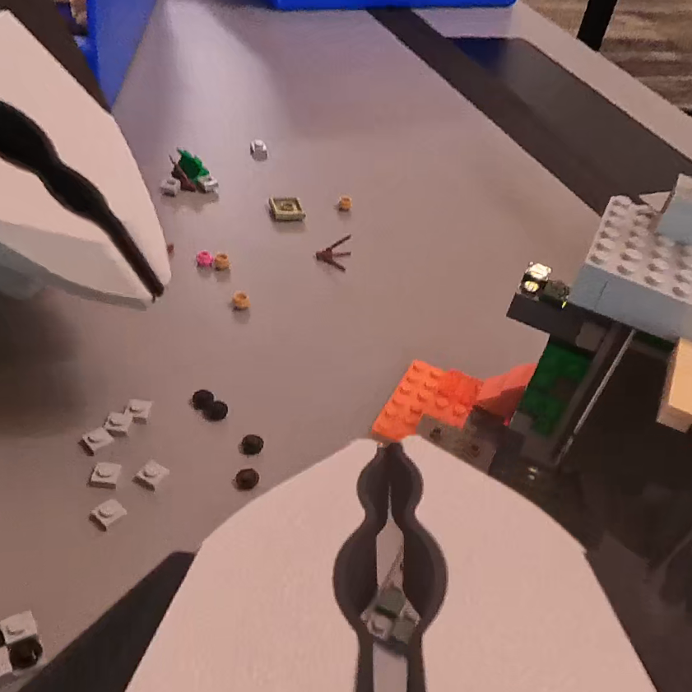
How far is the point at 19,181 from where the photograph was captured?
0.683 ft

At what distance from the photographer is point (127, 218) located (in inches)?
8.47

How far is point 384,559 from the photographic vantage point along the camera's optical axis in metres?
0.22

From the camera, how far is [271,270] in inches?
13.24

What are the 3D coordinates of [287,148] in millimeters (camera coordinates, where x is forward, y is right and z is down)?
(433, -32, -109)

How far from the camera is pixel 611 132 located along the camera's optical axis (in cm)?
53.4

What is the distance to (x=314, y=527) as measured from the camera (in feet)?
0.32

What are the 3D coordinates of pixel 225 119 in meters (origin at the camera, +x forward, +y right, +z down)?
(0.451, -0.070, -0.128)

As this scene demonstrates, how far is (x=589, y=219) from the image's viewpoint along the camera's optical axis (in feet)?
1.39

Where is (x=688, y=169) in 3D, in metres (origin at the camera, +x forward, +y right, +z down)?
(0.506, 0.252, -0.120)

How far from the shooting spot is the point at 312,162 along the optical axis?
1.391 ft

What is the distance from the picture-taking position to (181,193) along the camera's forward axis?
0.38 meters
